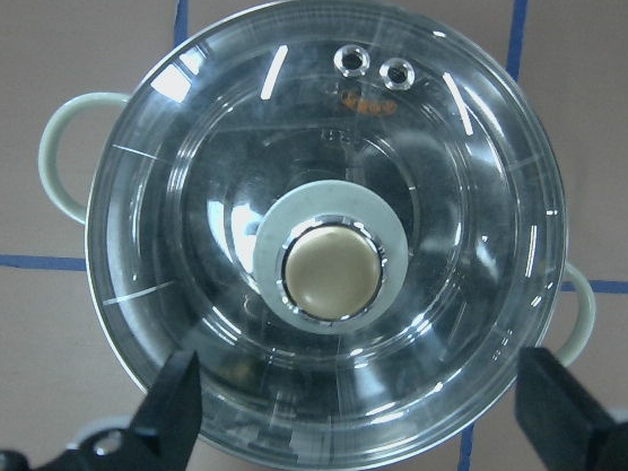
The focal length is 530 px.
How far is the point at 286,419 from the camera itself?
0.940 feet

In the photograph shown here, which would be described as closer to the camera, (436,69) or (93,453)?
(93,453)

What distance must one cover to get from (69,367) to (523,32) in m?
0.414

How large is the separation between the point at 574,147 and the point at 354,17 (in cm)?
21.9

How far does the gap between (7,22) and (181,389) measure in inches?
13.63

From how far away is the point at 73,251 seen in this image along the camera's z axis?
1.285ft

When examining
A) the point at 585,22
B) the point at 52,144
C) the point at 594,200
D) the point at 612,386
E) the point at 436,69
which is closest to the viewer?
the point at 436,69

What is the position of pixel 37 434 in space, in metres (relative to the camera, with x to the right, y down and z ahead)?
(-0.220, 0.158, 0.421)

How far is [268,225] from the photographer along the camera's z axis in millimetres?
206

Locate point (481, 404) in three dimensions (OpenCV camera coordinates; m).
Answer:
(0.087, 0.088, 0.273)

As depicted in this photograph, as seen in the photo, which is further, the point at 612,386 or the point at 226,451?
the point at 612,386

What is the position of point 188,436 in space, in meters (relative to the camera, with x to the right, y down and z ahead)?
(-0.032, 0.050, 0.132)

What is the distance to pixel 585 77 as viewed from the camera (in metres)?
0.366

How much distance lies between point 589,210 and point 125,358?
1.080ft

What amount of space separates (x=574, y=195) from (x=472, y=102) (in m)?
0.183

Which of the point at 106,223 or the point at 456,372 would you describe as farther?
the point at 456,372

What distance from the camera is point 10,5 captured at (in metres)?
0.358

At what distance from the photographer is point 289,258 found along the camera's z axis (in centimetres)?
19.4

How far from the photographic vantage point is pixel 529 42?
362 millimetres

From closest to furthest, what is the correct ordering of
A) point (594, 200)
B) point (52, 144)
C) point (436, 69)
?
1. point (436, 69)
2. point (52, 144)
3. point (594, 200)

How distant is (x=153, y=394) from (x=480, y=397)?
0.667 ft

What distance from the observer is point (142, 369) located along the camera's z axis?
27.0 cm

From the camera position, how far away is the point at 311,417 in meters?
0.288
